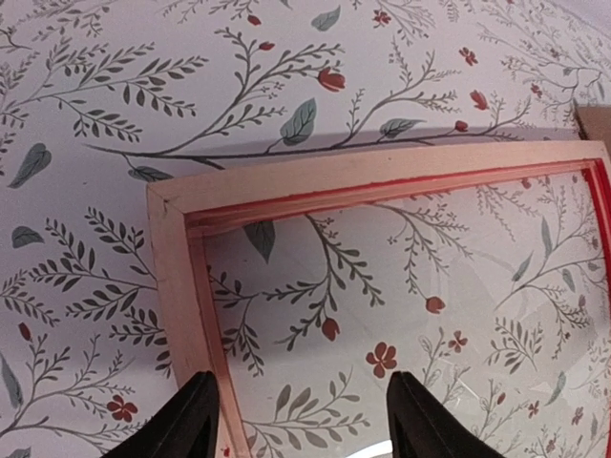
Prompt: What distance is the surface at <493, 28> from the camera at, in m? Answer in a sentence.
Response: In camera coordinates, the surface at <493, 28> has a depth of 0.213 m.

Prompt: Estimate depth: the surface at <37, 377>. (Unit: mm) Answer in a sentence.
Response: The camera sees the surface at <37, 377> at a depth of 113 mm.

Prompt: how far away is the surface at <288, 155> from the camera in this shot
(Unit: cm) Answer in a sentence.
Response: The z-distance from the camera to the surface at <288, 155> is 15.7 cm.

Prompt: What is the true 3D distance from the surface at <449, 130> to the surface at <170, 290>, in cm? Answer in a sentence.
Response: The actual distance between the surface at <449, 130> and the surface at <170, 290> is close to 17.3 cm.

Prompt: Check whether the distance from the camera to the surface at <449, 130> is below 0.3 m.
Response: yes

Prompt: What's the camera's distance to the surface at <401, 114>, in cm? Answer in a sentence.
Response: The z-distance from the camera to the surface at <401, 114> is 17.3 cm.

